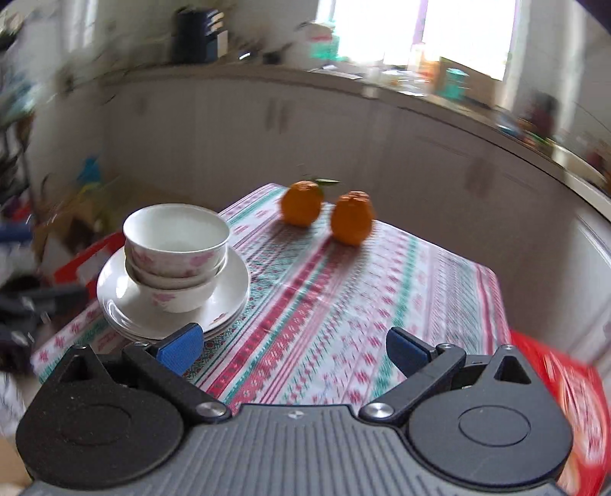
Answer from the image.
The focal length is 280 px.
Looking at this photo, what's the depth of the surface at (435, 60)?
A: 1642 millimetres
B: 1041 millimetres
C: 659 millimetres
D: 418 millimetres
B
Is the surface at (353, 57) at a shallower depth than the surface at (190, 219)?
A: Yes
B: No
B
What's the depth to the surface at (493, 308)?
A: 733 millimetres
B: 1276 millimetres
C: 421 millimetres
C
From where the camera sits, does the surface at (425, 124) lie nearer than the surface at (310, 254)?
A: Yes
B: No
B
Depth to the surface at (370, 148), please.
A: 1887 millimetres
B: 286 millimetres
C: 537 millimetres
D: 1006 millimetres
D
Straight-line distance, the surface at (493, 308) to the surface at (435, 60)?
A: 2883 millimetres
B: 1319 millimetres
B
